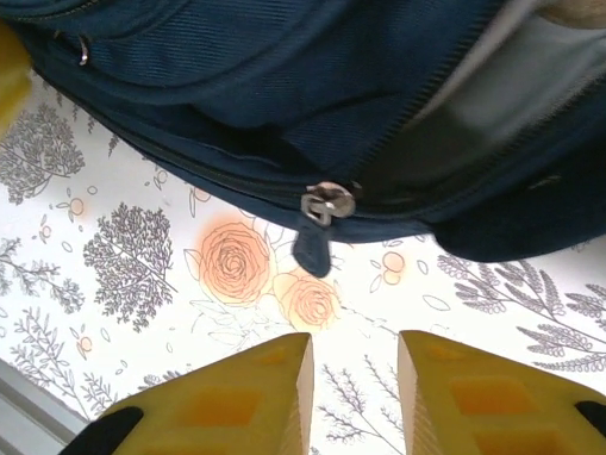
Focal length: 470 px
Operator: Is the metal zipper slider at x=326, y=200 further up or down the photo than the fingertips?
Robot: Up.
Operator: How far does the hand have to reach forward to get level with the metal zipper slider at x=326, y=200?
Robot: 3.5 cm.
